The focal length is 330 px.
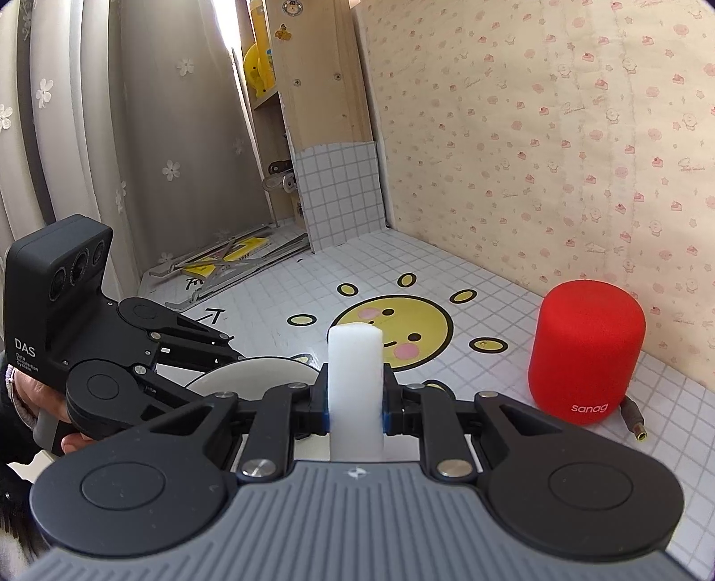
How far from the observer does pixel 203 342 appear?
0.214 m

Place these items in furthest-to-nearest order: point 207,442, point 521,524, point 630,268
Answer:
point 630,268 > point 207,442 > point 521,524

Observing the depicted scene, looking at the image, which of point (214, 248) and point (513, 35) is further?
point (214, 248)

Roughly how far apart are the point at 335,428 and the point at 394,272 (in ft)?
1.091

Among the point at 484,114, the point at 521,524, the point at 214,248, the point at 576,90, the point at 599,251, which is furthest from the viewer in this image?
the point at 214,248

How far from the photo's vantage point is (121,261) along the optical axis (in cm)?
41.6

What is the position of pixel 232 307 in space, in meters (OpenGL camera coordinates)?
(-0.161, -0.021, -0.406)

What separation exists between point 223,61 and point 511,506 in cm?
69.3

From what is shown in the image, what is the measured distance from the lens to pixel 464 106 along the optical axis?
305 mm

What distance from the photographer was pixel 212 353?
20.8cm

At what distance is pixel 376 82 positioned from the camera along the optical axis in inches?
16.17

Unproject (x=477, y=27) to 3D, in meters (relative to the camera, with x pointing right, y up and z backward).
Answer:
(0.116, 0.258, -0.235)

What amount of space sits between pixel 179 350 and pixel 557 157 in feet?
1.104

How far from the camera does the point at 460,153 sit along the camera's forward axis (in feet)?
1.147

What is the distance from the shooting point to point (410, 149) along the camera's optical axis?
42.3cm

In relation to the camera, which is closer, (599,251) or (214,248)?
(599,251)

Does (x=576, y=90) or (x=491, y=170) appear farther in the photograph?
(x=491, y=170)

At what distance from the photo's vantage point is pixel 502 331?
0.943 ft

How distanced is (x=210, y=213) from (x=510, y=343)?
1.857 feet

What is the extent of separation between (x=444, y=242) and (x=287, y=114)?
0.931 feet

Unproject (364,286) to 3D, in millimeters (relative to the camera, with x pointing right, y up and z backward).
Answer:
(7, 6, -398)

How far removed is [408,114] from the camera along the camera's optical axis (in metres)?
0.389

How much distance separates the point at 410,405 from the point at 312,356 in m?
0.218
